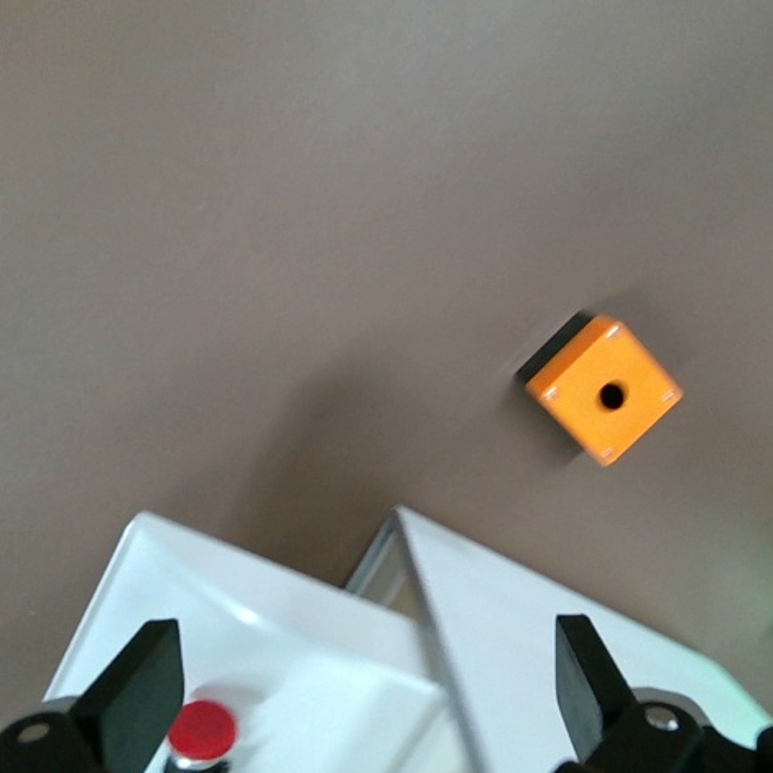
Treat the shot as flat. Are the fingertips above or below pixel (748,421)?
Below.
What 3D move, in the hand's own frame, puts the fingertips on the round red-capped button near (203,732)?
Left by 99 mm, down by 141 mm, forward by 163 mm.
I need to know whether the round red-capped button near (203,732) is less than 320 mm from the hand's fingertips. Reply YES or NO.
YES.
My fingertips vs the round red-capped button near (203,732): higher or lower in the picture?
Higher.
